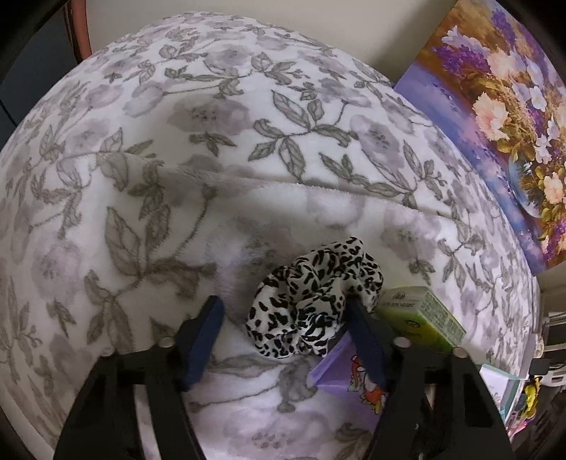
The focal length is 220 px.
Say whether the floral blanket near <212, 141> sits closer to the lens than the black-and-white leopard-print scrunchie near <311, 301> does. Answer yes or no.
No
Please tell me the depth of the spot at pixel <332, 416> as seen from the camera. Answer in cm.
11.7 cm
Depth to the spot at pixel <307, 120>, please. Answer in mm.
178 mm
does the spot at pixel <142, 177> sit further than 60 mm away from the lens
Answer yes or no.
Yes
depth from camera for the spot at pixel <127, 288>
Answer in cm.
11.1 cm
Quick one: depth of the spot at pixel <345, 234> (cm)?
15.2 cm
